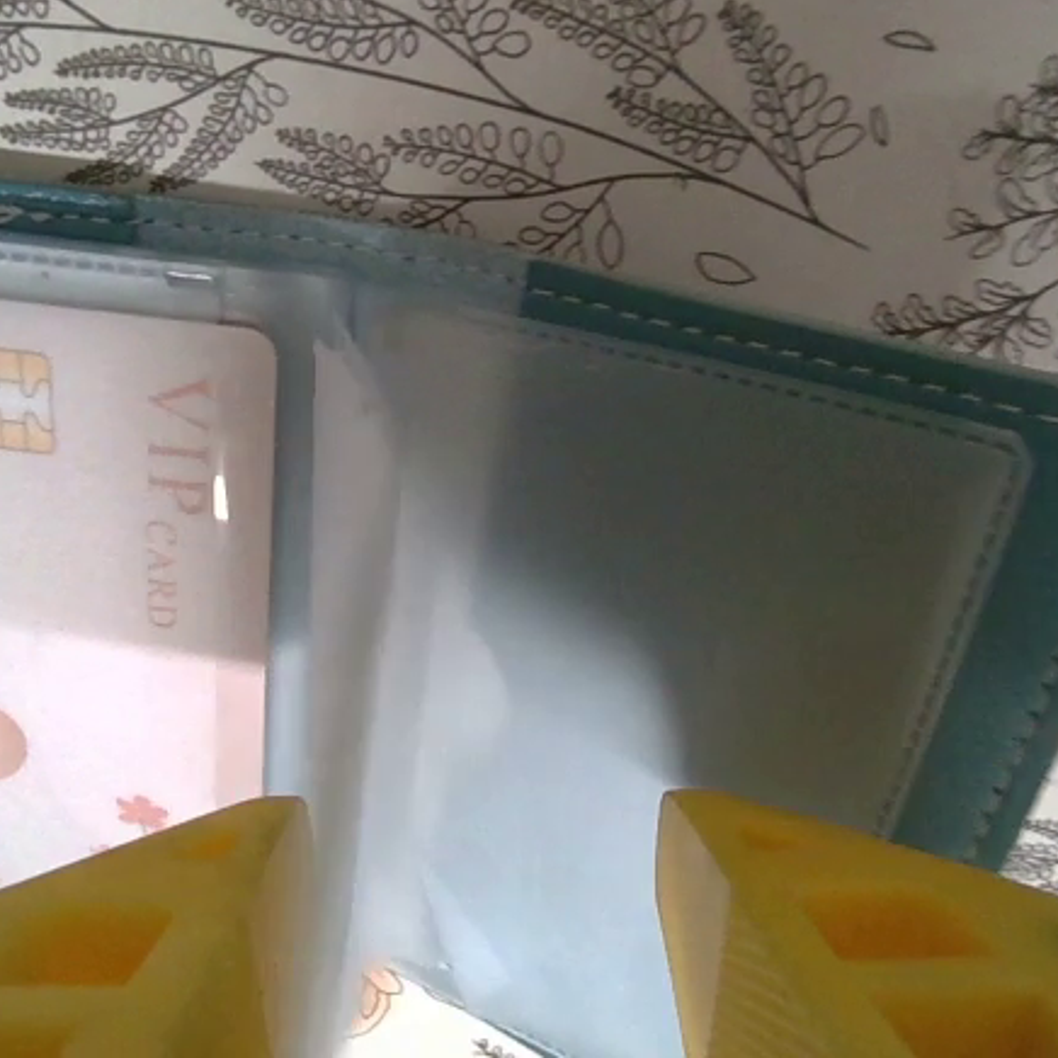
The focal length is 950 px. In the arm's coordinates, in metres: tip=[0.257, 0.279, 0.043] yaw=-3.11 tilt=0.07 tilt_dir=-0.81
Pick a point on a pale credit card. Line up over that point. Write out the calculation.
Pale credit card: pixel (18, 493)
Where the gripper would land: (492, 691)
Gap right in the picture ≈ -0.052 m
Gap up in the picture ≈ 0.028 m
Picture right, in the arm's axes = (cos(yaw), sin(yaw)) = (cos(-3.11), sin(-3.11)) = (-1.000, -0.032)
Picture up, in the arm's axes = (-sin(yaw), cos(yaw)) = (0.032, -1.000)
Move = gap right × picture right + gap up × picture up = -0.052 × (-1.000, -0.032) + 0.028 × (0.032, -1.000) = (0.053, -0.026) m
Target = tip + move = (0.257, 0.279) + (0.053, -0.026) = (0.310, 0.253) m
Length of the move = √(0.053² + (-0.026)²) = 0.059 m
Lined up already (within 0.02 m)? 0.059 ≥ 0.02, so no
